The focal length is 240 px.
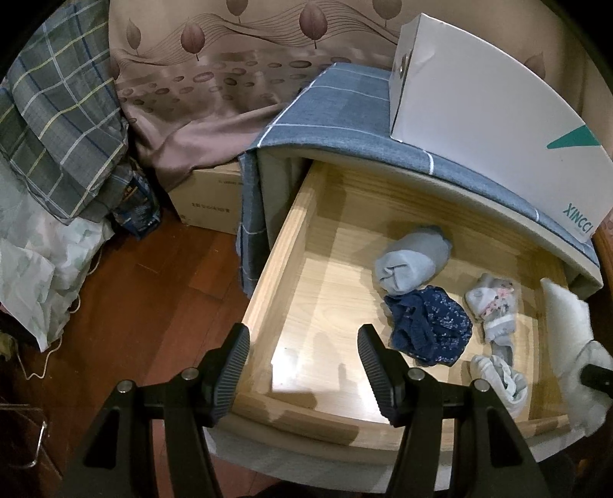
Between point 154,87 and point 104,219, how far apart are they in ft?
1.399

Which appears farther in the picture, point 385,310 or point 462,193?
point 385,310

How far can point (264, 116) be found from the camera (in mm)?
459

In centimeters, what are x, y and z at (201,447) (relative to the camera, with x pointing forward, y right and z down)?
(4.3, -2.6, 4.8)

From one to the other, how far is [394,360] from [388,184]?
261 mm

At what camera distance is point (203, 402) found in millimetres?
63

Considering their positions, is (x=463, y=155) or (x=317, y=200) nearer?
(x=463, y=155)

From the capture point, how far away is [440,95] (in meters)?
0.115

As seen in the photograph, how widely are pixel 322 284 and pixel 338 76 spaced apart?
29.2cm

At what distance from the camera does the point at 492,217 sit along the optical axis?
0.143 metres

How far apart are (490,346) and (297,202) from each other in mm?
286

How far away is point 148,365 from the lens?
459 mm

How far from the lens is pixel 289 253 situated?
0.603ft

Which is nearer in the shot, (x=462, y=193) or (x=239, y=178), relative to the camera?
(x=462, y=193)

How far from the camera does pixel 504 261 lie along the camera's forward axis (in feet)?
0.897

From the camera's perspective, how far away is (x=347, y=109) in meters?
0.187

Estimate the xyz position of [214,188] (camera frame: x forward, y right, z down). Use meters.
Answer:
(0.501, -0.206, -0.175)

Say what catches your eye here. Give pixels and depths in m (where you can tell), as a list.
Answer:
- white box (490, 126)
- drawer (291, 245): 0.187 m
- floor (153, 291): 0.559 m
